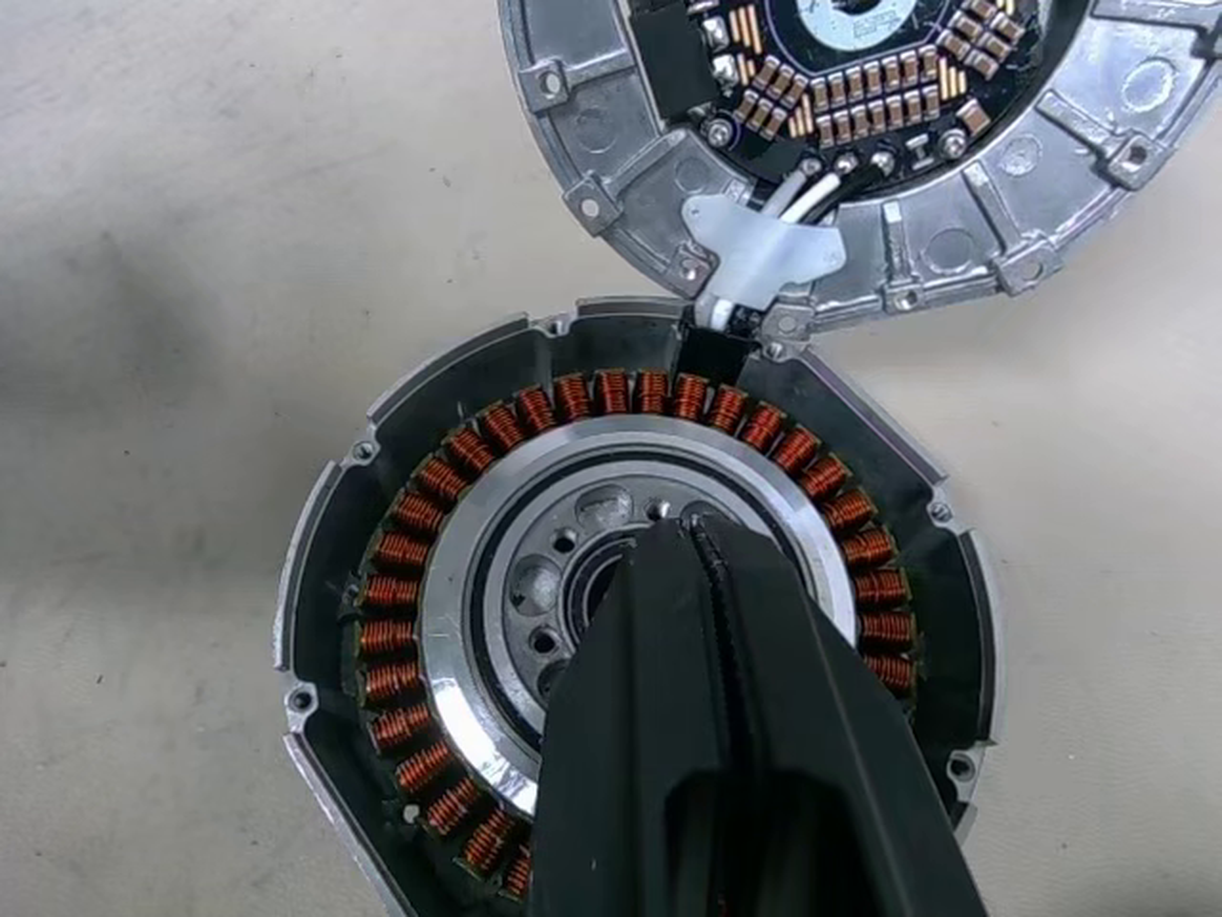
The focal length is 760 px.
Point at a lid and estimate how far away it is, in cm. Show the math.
Position in the image: (951, 138)
Edges: (552, 168), (1158, 168)
Size in the image = 1158 - 552 = 606 px
Real size ~ 8.0 cm
Depth = focal length * real size / size in the image = 760 * 8.0 / 606 = 10.0 cm
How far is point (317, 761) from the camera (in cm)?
9.1
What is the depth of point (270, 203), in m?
0.161
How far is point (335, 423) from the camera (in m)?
0.140
